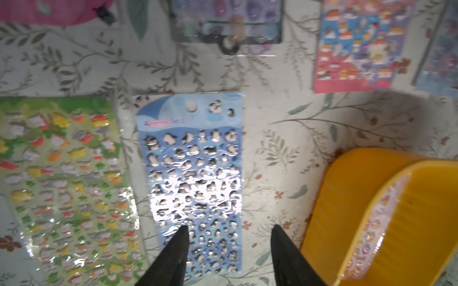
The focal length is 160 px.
Along the approach vector, what's the offset from the TCP to the green sheet at column 61, row 185?
A. 110 mm B. 51 mm

B

Is the blue penguin sheet at column 195, row 161 less than 40 mm from where the fingers end?
A. No B. Yes

A

Looking at the gripper, is the green sheet at column 61, row 185 off to its left or its right?
A. left B. right

A

